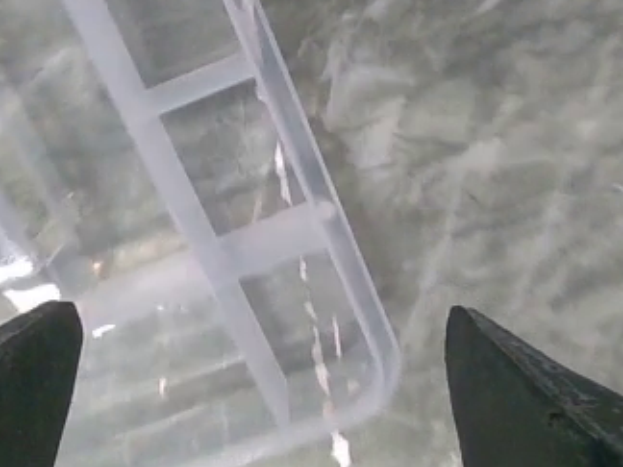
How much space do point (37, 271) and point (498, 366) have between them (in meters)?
0.14

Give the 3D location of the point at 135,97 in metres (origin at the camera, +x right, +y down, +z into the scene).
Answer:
(-0.045, -0.035, 0.192)

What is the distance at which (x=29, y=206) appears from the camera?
0.20 m

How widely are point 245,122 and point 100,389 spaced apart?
0.10m

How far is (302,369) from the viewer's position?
230 millimetres

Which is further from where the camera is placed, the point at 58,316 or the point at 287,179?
the point at 287,179

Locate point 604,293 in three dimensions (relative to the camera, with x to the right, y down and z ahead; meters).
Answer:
(0.088, 0.018, 0.228)

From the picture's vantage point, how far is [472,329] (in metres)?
0.13

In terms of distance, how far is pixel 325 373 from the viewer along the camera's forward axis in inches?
9.12

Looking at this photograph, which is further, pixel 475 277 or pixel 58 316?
pixel 475 277

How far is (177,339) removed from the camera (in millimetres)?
222

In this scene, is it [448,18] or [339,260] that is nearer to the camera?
[448,18]

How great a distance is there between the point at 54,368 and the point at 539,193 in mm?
140

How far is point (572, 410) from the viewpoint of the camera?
0.09 m

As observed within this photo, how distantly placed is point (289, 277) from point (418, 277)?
0.04 metres

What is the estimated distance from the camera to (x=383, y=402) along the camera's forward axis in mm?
238

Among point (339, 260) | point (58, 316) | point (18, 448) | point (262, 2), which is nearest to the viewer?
point (18, 448)

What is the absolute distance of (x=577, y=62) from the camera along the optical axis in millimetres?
198

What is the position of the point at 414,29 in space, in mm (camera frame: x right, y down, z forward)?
(26, -52, 191)

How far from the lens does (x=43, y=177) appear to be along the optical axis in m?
0.20

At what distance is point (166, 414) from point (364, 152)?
102 millimetres

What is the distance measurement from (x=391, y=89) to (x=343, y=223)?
4.0 centimetres

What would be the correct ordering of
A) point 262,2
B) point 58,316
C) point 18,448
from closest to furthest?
point 18,448 < point 58,316 < point 262,2
